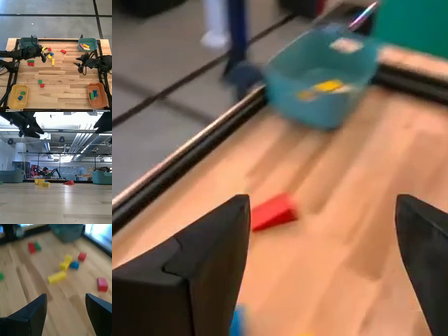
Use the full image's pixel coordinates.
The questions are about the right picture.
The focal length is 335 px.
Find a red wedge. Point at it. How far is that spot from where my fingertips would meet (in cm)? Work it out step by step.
Where the fingertips would meet: pixel (326, 211), depth ≈ 11.0 cm
Red wedge: pixel (272, 212), depth ≈ 38.8 cm
Forward = object depth − fingertip depth = 38.8 − 11.0 = 27.8 cm
Right of the fingertips ≈ -3.7 cm
Down from the fingertips ≈ 5.0 cm
Distance = √(forward² + right² + down²) = √(27.8² + (-3.7)² + 5.0²) = 28.5 cm
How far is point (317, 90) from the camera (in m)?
0.470
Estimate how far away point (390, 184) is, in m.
0.446
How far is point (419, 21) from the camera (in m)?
1.429
